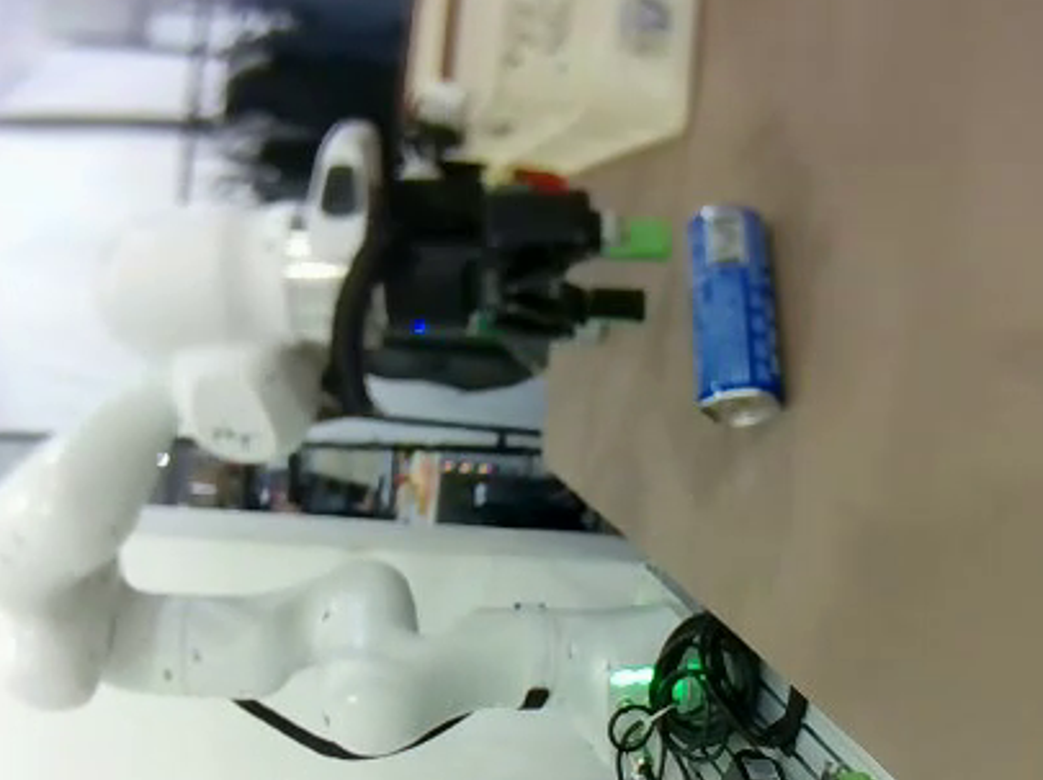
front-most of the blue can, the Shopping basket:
The blue can
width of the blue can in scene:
0.051 m
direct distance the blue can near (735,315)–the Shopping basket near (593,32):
0.301 m
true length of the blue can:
0.140 m
